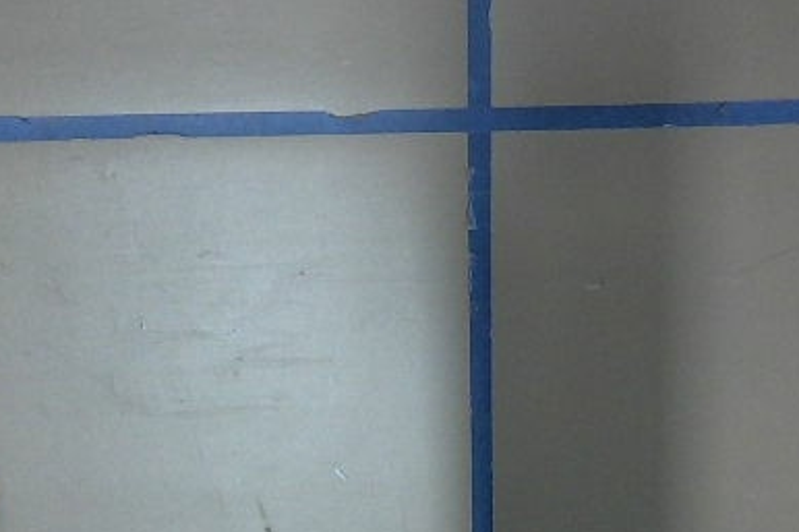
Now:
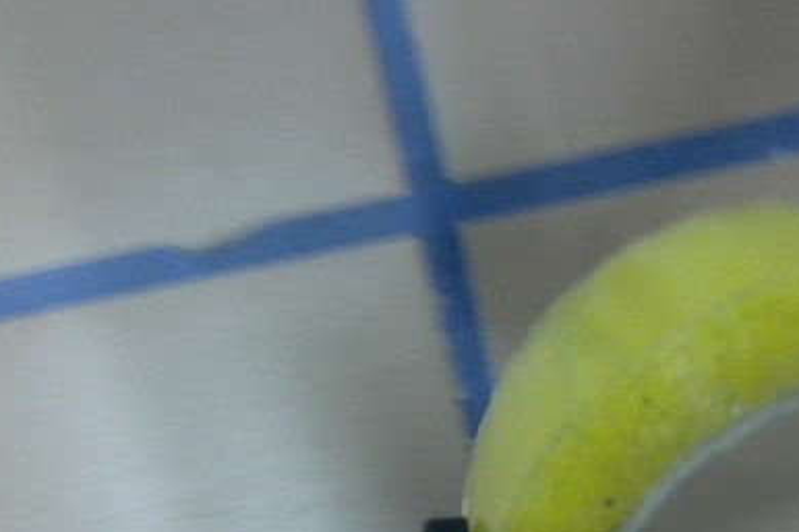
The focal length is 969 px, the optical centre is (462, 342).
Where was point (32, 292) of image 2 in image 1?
[237, 124]
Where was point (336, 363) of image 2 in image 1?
[403, 197]
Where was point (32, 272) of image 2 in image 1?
[240, 112]
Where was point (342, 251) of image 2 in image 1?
[421, 133]
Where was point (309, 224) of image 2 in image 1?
[405, 115]
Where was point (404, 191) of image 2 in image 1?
[462, 106]
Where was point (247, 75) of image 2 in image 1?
[389, 25]
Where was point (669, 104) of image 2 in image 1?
[614, 86]
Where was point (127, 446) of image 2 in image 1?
[271, 225]
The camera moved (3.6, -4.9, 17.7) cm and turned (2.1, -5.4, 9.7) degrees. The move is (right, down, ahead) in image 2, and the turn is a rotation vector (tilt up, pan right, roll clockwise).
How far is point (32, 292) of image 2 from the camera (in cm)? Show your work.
Match in image 1: (237, 124)
Lens distortion: small
Corrected for the turn = (237, 124) rotated by (-2.1, 5.4, -9.7) degrees = (303, 197)
Parallax in x = 303 - 32 = 271 px
Pixels from centre = 303 - 462 = -159 px
Depth = (focal length · move right - pixels from centre · move ahead) / parallax = (969 · 3.6 - (-159) · 17.7) / 271 = (3488.4 - (-2814.3)) / 271 = 6302.7 / 271 = 23.3 cm
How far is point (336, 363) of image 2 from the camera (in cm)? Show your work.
Match in image 1: (403, 197)
Lens distortion: small
Corrected for the turn = (403, 197) rotated by (-2.1, 5.4, -9.7) degrees = (474, 238)
Parallax in x = 474 - 336 = 138 px
Pixels from centre = 474 - 462 = 12 px
Depth = (focal length · move right - pixels from centre · move ahead) / parallax = (969 · 3.6 - 12 · 17.7) / 138 = (3488.4 - 212.4) / 138 = 3276 / 138 = 23.7 cm
